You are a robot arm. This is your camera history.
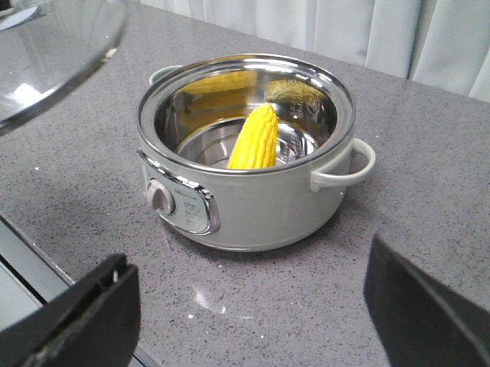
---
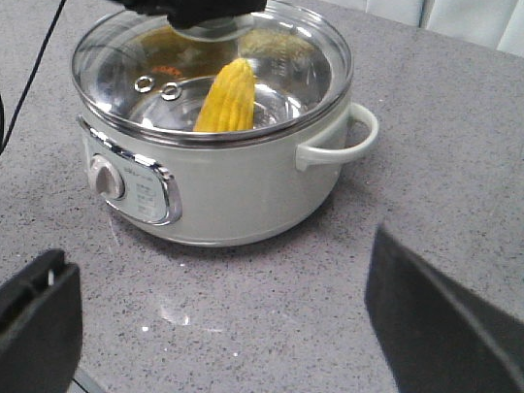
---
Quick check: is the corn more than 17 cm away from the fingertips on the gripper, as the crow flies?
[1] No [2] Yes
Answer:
[2]
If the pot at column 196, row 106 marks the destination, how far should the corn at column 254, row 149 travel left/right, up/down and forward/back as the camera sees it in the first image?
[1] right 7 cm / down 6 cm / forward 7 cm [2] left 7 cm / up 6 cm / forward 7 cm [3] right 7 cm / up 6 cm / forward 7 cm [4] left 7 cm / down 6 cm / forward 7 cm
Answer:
[2]
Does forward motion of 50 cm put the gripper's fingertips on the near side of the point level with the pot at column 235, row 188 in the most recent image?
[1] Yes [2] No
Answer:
[2]
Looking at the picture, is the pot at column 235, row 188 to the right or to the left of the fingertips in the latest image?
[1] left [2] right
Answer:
[2]
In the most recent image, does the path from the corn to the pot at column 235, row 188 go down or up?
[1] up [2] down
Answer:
[2]
